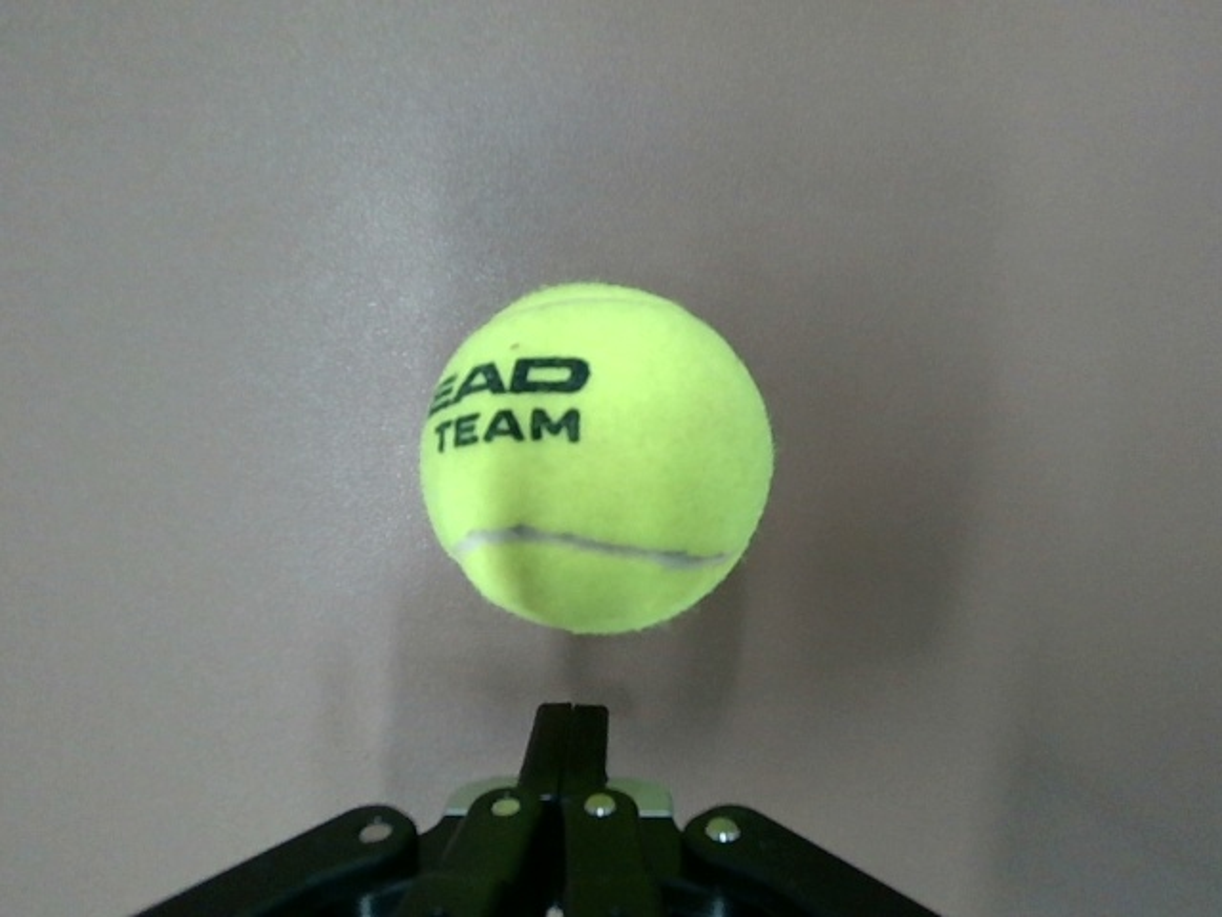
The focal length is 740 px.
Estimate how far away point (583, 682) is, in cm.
17.7
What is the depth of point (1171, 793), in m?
0.19
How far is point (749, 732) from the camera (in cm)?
18.0
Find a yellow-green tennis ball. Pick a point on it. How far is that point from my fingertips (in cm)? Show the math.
Where the fingertips would meet: pixel (570, 746), depth ≈ 16.4 cm
Yellow-green tennis ball: pixel (596, 440), depth ≈ 11.3 cm
Ahead = object depth - fingertip depth = 11.3 - 16.4 = -5.1 cm
Right of the fingertips ≈ 0.7 cm
Down from the fingertips ≈ -6.6 cm
Total distance = √(ahead² + right² + down²) = √((-5.1)² + 0.7² + (-6.6)²) = 8.4 cm
